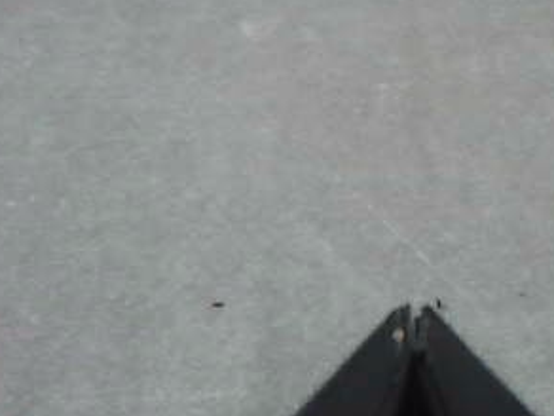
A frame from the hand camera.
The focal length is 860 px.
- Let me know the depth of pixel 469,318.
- approx. 10.8 in
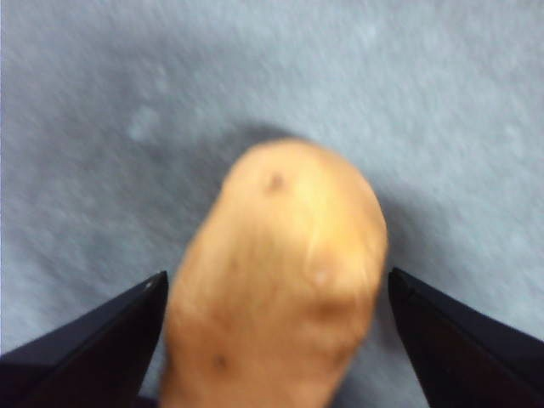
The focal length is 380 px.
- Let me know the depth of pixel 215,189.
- approx. 6.3 in
